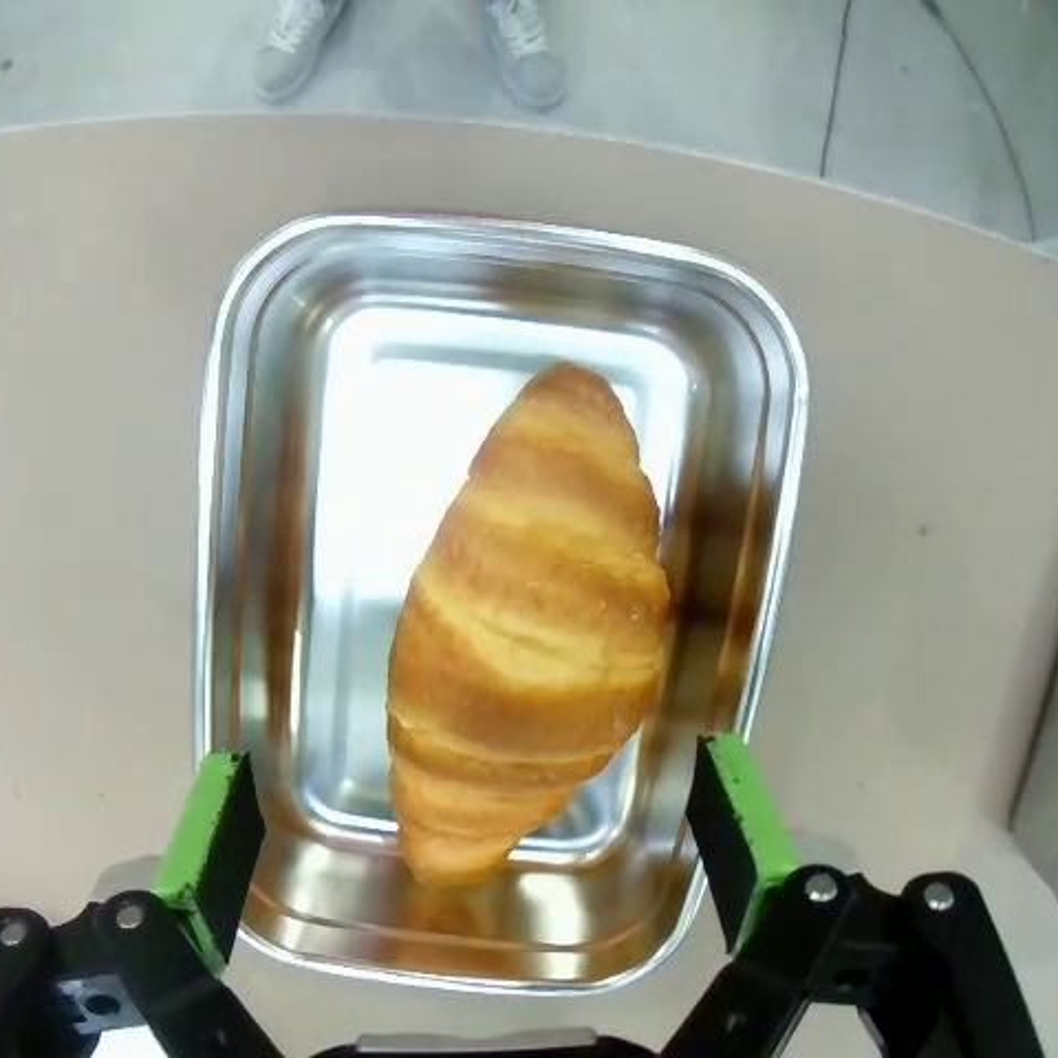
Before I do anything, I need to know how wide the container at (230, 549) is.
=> I'd put it at 12.7 cm.
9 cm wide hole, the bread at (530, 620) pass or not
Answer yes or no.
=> Yes.
